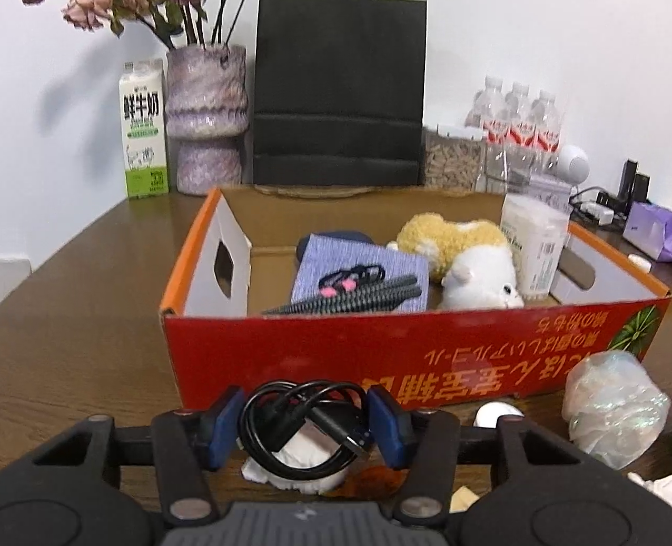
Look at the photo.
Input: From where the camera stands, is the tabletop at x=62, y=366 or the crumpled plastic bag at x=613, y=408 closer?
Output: The nearer one is the crumpled plastic bag.
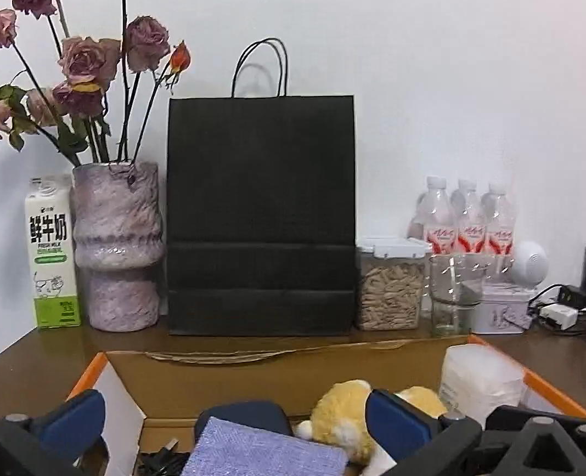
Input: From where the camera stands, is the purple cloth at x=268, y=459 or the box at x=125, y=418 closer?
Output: The nearer one is the purple cloth.
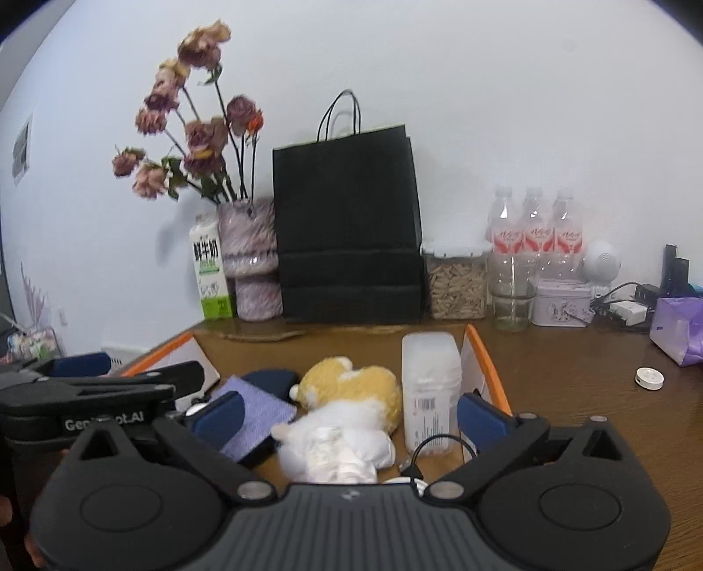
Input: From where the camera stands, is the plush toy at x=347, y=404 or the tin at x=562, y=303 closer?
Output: The nearer one is the plush toy.
